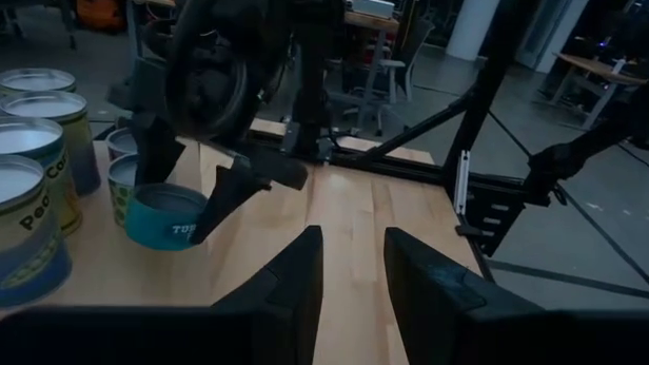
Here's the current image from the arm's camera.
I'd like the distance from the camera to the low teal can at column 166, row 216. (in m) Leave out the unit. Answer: 0.270
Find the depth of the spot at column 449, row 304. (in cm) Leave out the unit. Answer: 6.3
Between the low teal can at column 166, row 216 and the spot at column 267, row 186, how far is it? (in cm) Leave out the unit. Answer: 8.2
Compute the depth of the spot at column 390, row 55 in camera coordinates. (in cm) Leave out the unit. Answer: 319.3
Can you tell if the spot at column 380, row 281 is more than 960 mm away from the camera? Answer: no
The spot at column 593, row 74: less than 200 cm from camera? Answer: no
